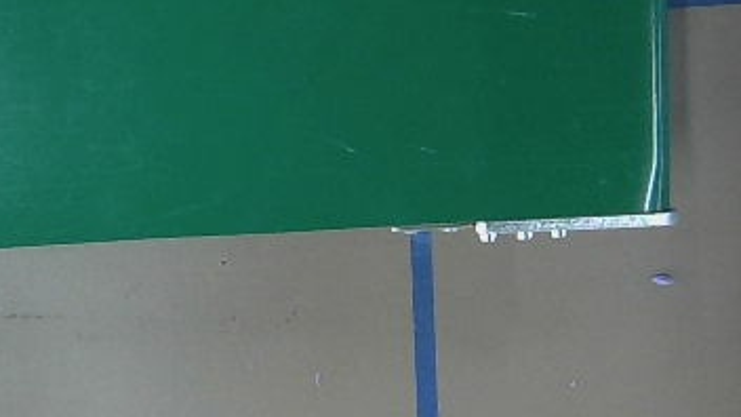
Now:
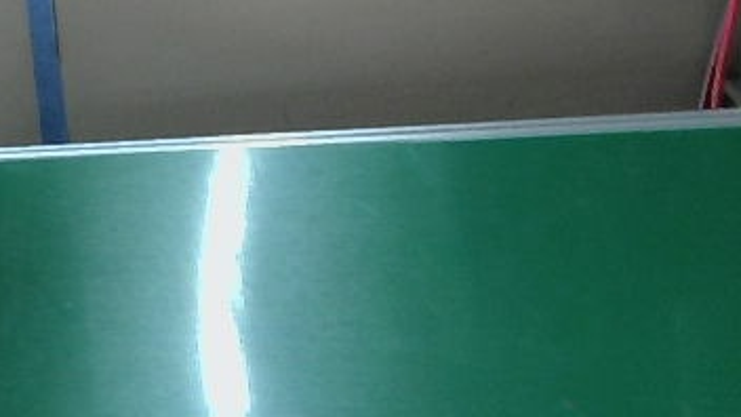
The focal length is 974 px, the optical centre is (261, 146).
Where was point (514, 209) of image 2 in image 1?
out of view
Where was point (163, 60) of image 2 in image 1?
out of view
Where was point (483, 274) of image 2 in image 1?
out of view
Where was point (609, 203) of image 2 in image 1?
out of view
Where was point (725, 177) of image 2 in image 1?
out of view
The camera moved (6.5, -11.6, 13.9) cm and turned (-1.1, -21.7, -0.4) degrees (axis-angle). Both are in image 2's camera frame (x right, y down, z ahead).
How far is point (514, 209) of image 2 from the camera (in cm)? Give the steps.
Same point in image 1: out of view, so can't triangulate
Depth ≈ 21.4 cm
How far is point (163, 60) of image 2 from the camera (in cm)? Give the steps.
Same point in image 1: out of view, so can't triangulate
Depth ≈ 31.2 cm
